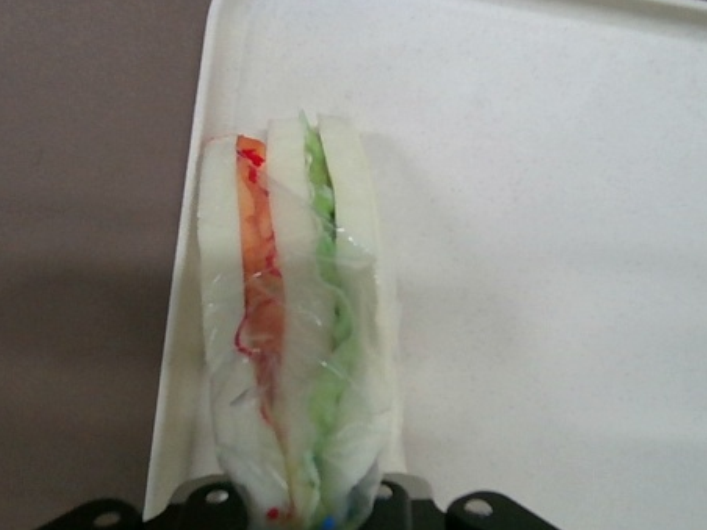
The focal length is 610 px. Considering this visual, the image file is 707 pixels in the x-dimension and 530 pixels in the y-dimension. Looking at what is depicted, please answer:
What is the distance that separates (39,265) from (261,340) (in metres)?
0.130

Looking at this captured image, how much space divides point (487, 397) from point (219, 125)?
0.136 m

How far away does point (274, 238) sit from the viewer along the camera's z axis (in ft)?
0.486

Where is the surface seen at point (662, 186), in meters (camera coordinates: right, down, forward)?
(0.110, -0.028, 0.207)

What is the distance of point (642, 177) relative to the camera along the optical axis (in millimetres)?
207

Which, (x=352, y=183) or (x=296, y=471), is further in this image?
(x=352, y=183)

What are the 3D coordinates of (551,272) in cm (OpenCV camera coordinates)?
(7.1, 0.3, 21.4)

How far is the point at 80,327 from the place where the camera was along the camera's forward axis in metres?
0.229

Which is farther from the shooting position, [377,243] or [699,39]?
[699,39]

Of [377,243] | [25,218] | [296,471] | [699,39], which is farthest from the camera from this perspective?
[25,218]

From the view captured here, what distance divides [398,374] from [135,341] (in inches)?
3.81

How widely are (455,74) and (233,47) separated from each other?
7.7 cm

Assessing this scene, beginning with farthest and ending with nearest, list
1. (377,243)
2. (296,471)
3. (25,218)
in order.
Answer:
(25,218) → (377,243) → (296,471)

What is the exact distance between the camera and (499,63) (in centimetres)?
20.4

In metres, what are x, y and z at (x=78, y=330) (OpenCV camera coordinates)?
(-0.100, 0.024, 0.229)

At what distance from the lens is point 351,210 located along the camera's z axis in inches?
6.01

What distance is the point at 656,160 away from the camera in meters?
0.206

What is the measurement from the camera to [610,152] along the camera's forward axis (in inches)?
8.13

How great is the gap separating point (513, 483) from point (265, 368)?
135mm

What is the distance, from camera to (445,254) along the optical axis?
21.4 cm

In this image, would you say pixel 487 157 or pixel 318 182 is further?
pixel 487 157

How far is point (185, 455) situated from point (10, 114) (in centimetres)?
13.7

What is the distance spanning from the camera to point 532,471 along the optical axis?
0.736 feet
